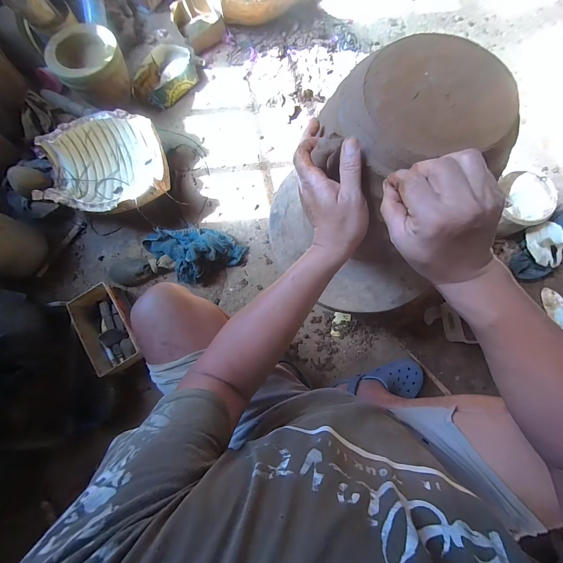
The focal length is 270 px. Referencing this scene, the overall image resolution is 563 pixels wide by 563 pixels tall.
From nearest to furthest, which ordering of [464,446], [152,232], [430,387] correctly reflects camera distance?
[464,446] → [430,387] → [152,232]

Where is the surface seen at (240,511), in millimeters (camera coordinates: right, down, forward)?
(-28, 157, 183)

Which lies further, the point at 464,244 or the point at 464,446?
the point at 464,446

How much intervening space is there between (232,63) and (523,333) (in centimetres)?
123.4

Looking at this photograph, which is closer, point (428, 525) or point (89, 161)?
point (428, 525)

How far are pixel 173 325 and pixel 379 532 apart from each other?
36.5 cm

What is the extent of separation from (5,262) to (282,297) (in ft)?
2.861

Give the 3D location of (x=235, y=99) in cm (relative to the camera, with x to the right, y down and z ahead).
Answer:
(-17.0, -67.4, 99.0)

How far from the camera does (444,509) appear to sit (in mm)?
221

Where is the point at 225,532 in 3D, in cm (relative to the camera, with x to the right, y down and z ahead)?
(-3.5, 15.9, 17.0)

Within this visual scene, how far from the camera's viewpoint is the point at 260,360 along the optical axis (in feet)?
1.099

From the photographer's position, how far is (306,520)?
0.183 metres

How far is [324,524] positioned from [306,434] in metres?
0.100

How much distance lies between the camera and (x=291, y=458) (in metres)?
0.239

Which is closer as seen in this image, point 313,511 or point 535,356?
point 313,511

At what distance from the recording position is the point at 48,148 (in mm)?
792

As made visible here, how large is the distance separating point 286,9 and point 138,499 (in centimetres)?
136.9

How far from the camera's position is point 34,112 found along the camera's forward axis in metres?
0.890

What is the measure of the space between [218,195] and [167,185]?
0.160 meters

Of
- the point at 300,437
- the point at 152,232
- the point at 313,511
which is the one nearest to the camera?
the point at 313,511

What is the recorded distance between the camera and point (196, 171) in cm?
93.1

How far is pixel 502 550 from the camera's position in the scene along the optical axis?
0.650ft

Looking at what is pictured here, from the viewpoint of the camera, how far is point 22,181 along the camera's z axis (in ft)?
2.650
